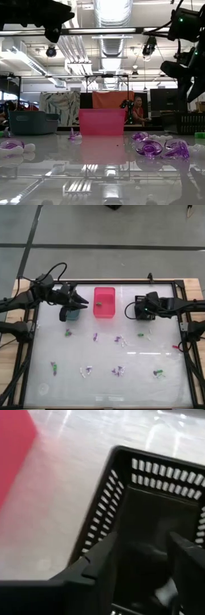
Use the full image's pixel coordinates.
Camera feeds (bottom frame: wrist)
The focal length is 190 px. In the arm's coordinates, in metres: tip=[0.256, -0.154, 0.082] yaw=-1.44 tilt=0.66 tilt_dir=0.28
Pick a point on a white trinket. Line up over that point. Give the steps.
White trinket: at (164, 593)
Where the gripper would land: (149, 554)
Gap right in the picture ≈ 0.013 m
Gap up in the picture ≈ -0.038 m
Picture right, in the arm's axes = (cos(yaw), sin(yaw)) = (cos(-1.44), sin(-1.44)) = (0.130, -0.991)
Picture up, in the arm's axes = (-sin(yaw), cos(yaw)) = (0.991, 0.130)
Move = gap right × picture right + gap up × picture up = 0.013 × (0.130, -0.991) + (-0.038) × (0.991, 0.130) = (-0.036, -0.018) m
Goal = tip + move = (0.256, -0.154) + (-0.036, -0.018) = (0.220, -0.172) m
Distance to move = √((-0.036)² + (-0.018)²) = 0.040 m
Lined up to begin with (within 0.02 m)? 0.040 ≥ 0.02, so no
